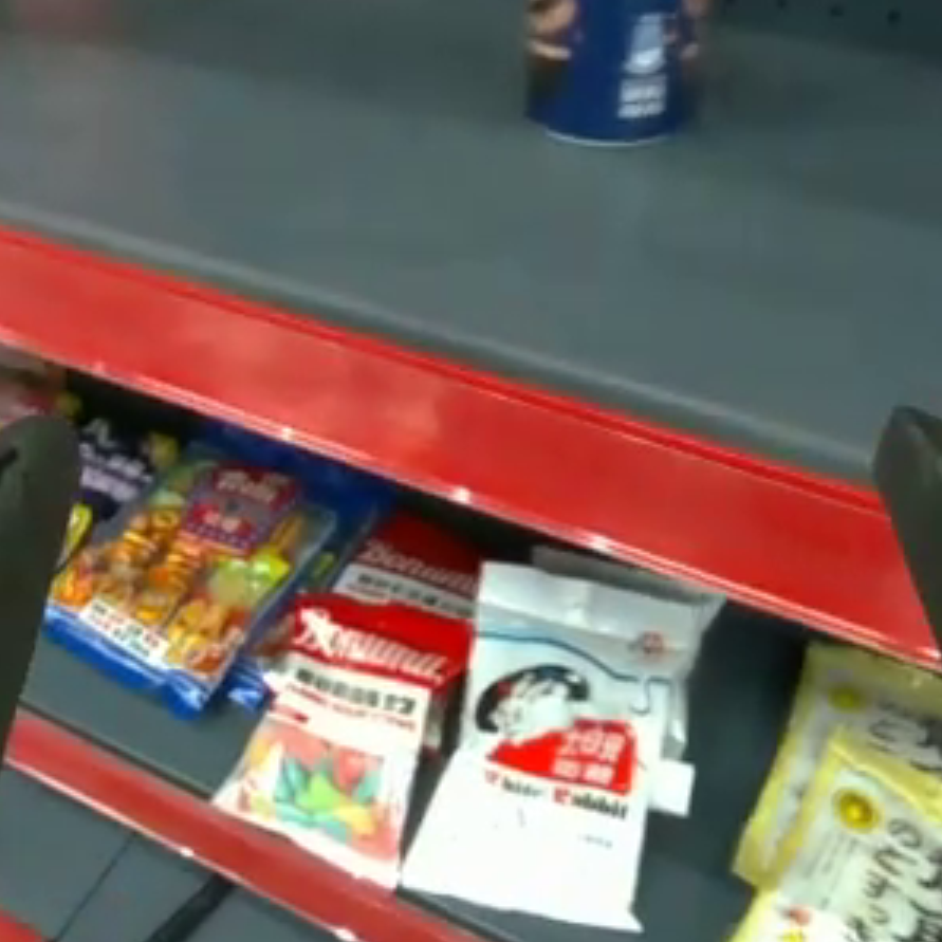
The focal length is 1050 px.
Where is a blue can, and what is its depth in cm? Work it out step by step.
Pixel: (613, 23)
Endpoints: (531, 26), (699, 26)
Size in the image = 699 - 531 = 168 px
Real size ≈ 6.1 cm
Depth = focal length * real size / size in the image = 1050 * 6.1 / 168 = 38.1 cm
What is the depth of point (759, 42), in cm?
48.7
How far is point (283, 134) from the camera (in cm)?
43.1
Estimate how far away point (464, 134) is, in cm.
42.9
